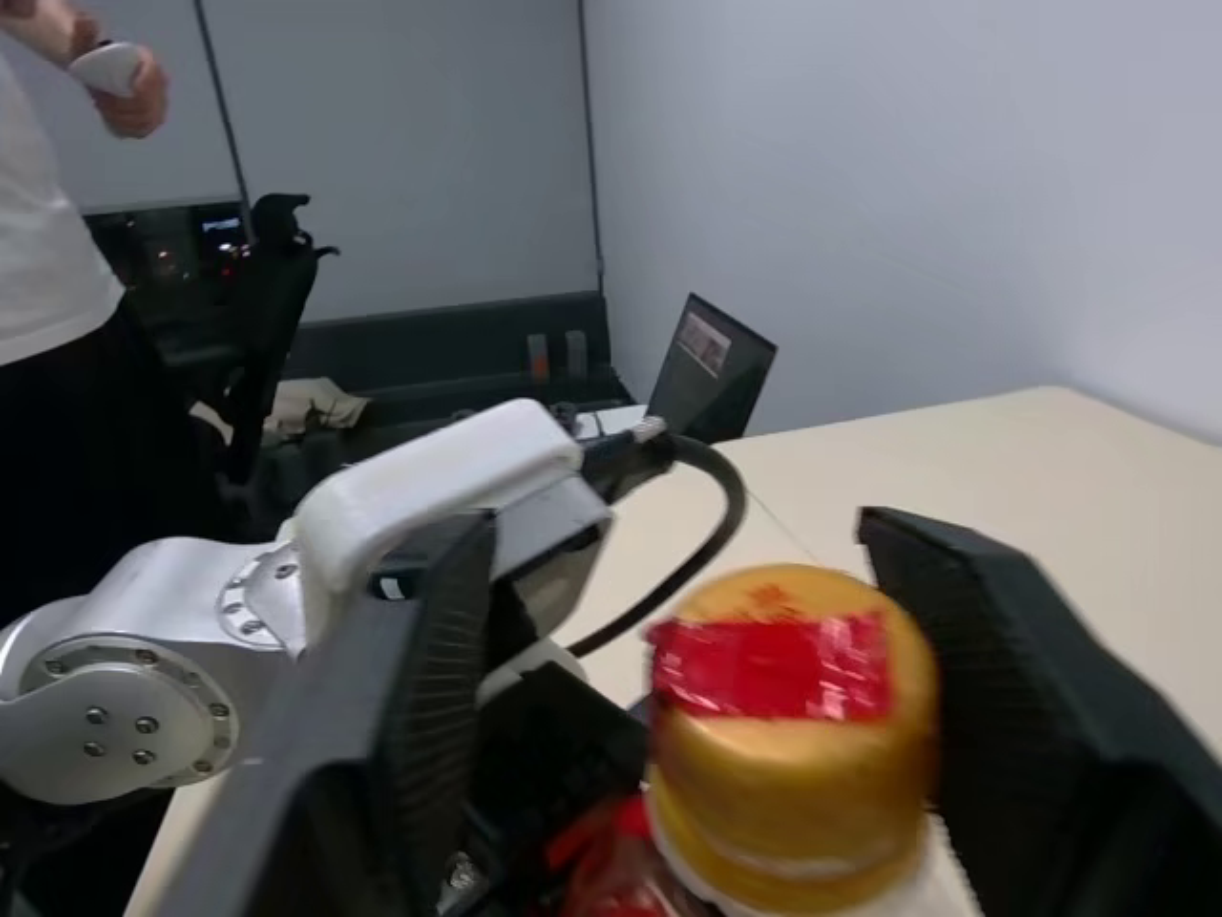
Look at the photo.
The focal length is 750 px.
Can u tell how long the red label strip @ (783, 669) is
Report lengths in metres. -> Approx. 0.025 metres
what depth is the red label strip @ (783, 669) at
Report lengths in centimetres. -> Approx. 7.9 centimetres
